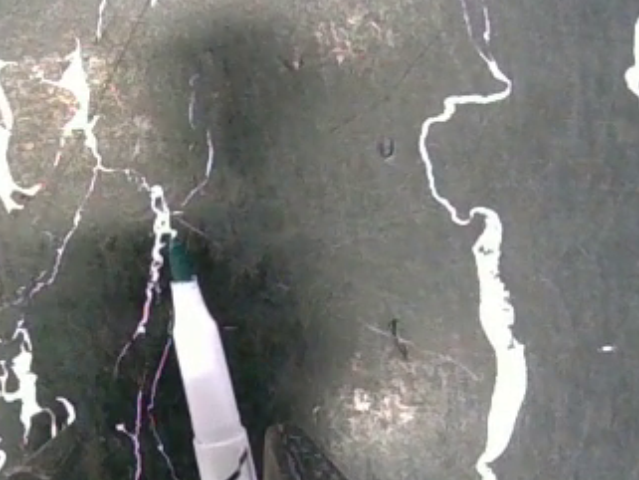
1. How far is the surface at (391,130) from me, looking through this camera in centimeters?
15.5 cm
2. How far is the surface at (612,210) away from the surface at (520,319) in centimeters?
2.5 cm
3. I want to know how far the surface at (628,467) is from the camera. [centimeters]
17.0 cm
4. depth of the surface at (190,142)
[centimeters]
15.1 cm
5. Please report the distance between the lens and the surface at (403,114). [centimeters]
15.5 cm
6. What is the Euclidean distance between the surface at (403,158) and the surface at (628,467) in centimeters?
7.5 cm
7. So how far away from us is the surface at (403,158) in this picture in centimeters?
15.6 cm
